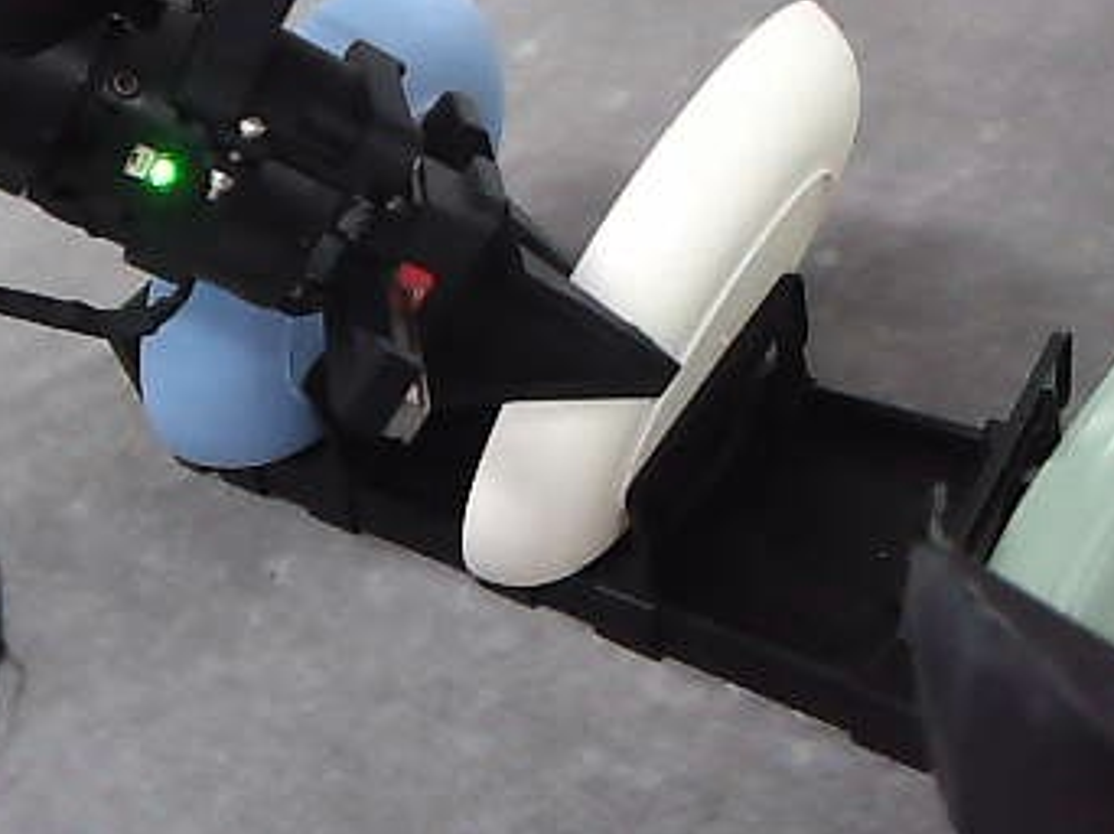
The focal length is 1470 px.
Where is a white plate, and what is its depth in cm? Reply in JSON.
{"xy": [721, 213], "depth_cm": 36.9}
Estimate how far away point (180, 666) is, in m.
0.522
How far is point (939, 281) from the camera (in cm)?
56.6
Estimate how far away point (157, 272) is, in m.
0.354
